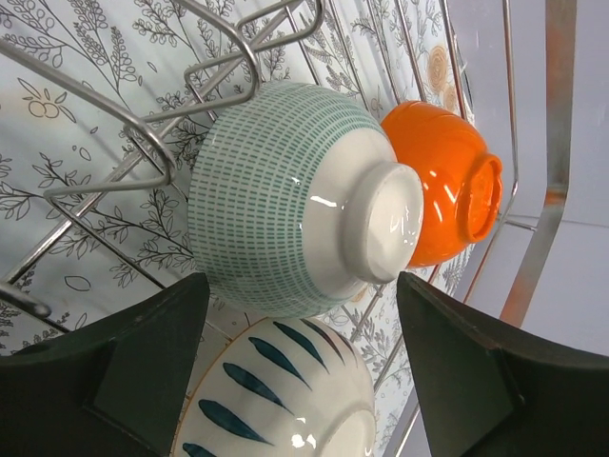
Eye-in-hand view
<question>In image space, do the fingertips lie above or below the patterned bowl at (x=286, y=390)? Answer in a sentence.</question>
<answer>In the picture, the fingertips are above the patterned bowl at (x=286, y=390).</answer>
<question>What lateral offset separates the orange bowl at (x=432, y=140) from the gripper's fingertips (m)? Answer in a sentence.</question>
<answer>The TCP must translate sideways to align with the orange bowl at (x=432, y=140), by 0.072 meters right.</answer>
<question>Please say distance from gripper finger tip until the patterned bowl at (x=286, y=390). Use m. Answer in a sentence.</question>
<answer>The distance from the fingertips to the patterned bowl at (x=286, y=390) is 0.051 meters.</answer>
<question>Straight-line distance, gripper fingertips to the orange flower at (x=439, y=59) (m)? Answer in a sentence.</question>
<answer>The separation between the fingertips and the orange flower at (x=439, y=59) measures 0.274 meters.</answer>
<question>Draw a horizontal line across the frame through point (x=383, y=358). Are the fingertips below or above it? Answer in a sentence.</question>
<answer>The fingertips appear above point (x=383, y=358) in the frame.</answer>
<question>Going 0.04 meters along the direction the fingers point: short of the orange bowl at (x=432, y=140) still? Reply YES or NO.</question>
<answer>YES.</answer>
